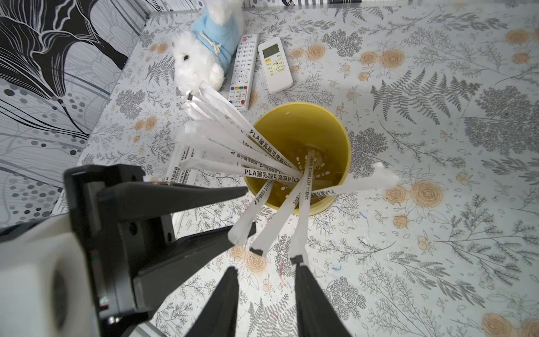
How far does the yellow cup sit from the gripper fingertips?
18.8 centimetres
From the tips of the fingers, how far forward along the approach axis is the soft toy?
38.1 centimetres
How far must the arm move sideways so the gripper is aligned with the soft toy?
12.9 centimetres left
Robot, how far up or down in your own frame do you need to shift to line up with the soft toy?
12.2 centimetres up
